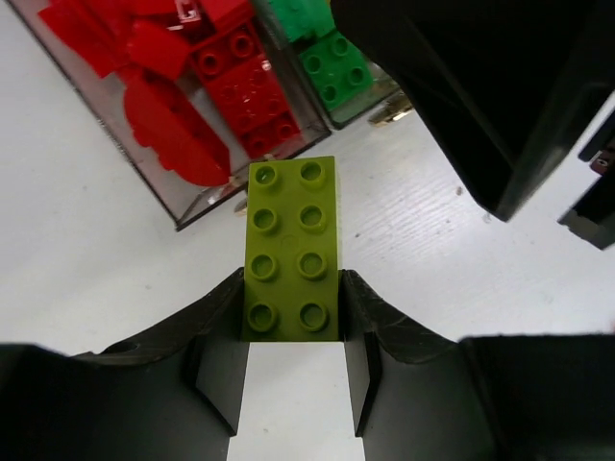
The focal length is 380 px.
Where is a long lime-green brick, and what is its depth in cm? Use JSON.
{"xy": [290, 240], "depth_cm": 12.5}
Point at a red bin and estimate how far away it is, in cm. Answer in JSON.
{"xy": [221, 197], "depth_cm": 17.0}
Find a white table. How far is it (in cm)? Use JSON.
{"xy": [86, 269], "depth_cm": 23.0}
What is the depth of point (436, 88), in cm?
9.9
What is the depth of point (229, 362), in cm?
10.4
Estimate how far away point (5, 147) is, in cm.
20.4
